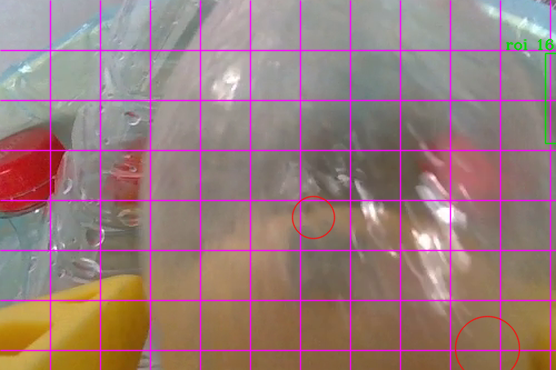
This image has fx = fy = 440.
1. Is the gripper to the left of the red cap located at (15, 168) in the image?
Nope.
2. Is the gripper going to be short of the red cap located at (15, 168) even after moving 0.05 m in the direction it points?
Yep.
